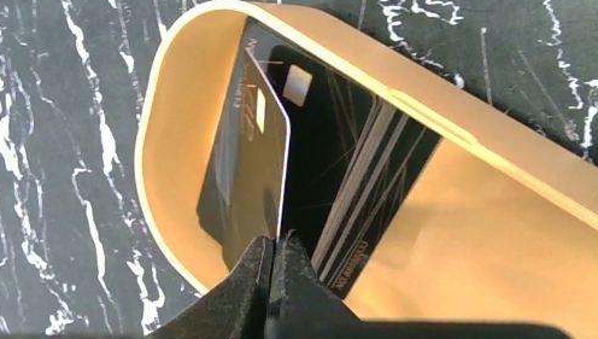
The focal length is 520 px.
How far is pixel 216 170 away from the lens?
197 millimetres

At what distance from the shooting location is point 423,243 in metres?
0.174

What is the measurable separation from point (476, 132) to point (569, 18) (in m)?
0.046

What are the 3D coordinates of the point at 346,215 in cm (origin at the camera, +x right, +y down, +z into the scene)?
(1.6, 1.5, 17.4)

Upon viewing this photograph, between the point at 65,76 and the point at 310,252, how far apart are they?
19.6cm

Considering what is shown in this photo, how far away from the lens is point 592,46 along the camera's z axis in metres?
0.137

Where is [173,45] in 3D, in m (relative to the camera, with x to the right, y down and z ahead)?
(-0.041, -0.041, 0.173)

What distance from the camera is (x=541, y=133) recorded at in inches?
5.86

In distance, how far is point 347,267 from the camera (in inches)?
7.38

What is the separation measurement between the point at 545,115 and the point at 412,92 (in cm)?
4.5

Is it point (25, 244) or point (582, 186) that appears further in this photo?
point (25, 244)

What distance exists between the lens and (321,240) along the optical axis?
0.178 meters

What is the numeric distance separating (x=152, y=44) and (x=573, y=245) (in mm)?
193

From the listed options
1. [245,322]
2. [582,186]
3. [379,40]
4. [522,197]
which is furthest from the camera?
[379,40]

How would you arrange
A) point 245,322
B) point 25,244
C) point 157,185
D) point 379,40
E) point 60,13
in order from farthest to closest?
1. point 25,244
2. point 60,13
3. point 157,185
4. point 379,40
5. point 245,322

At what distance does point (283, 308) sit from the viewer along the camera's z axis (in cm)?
8.9

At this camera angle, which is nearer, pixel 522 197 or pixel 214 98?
pixel 522 197

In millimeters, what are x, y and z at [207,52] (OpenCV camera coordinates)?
(-31, -40, 179)

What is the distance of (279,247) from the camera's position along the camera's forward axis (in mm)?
130

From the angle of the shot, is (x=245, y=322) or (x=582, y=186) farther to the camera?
(x=582, y=186)

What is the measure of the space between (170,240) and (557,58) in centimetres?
14.4

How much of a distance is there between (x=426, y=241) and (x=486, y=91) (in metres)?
0.052

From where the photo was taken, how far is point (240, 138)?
7.10 inches
